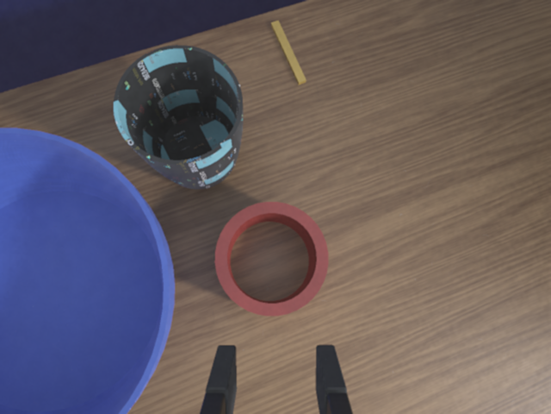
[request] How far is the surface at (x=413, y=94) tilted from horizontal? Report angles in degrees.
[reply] 0 degrees
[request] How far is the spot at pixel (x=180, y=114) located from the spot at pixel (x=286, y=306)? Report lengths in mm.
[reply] 211 mm
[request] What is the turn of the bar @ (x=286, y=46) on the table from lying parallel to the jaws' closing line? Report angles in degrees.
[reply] 67 degrees
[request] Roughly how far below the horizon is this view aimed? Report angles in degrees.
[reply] 79 degrees
